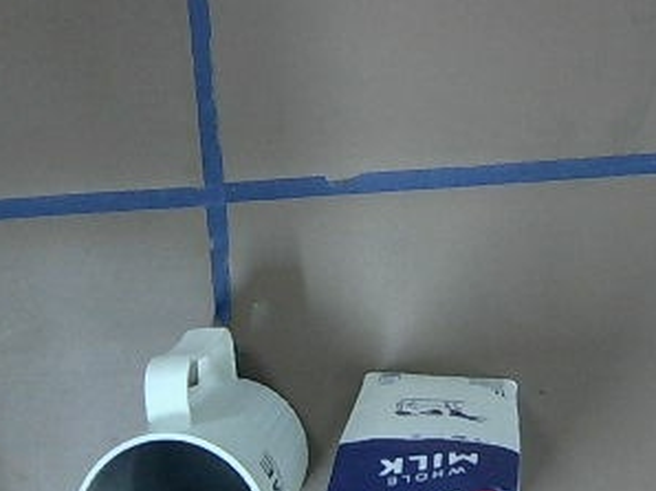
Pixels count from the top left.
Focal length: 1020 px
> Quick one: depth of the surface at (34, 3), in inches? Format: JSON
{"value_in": 20.0}
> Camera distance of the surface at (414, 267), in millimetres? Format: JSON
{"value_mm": 498}
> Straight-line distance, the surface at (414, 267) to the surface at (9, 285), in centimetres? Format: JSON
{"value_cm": 20.0}
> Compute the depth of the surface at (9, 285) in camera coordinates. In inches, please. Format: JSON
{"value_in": 21.0}
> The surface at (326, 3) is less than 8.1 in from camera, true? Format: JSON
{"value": false}
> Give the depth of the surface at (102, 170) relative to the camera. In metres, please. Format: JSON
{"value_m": 0.516}
